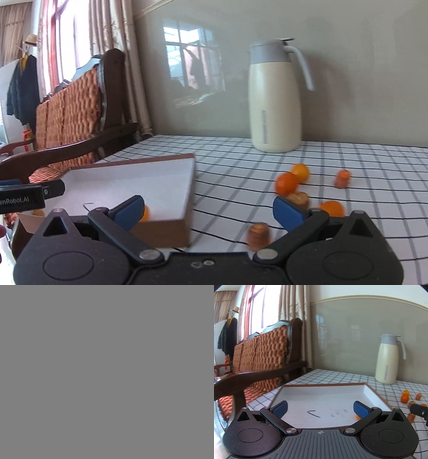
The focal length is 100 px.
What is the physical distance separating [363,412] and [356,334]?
2.030ft

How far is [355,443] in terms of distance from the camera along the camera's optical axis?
48 millimetres

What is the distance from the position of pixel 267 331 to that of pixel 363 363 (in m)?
0.904

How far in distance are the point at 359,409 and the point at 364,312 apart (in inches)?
26.31

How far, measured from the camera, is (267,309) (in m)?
1.035

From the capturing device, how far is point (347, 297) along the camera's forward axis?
0.527 meters

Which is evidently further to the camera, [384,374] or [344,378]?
[344,378]

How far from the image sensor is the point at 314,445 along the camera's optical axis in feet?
0.156

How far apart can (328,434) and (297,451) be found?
2.3cm

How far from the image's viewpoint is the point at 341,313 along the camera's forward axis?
1.940 feet

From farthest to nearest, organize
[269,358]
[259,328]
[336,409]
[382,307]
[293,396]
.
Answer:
[259,328] > [269,358] > [382,307] > [293,396] > [336,409]

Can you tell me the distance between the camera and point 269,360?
0.713m

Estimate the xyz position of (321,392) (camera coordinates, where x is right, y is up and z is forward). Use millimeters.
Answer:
(1, -55, 378)

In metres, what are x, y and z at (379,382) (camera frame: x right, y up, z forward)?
(0.329, -0.027, 0.492)

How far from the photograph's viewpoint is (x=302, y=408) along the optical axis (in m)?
0.301

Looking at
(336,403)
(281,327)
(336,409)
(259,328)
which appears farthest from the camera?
(259,328)

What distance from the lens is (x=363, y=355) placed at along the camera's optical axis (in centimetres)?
61.1

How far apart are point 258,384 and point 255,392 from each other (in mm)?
129

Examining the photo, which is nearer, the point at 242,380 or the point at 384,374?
the point at 242,380

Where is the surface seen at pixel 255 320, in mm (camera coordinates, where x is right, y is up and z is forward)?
(-1152, 1008, 1251)

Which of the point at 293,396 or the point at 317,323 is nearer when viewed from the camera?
the point at 293,396

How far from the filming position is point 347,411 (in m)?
0.287

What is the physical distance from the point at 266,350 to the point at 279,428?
0.852 metres
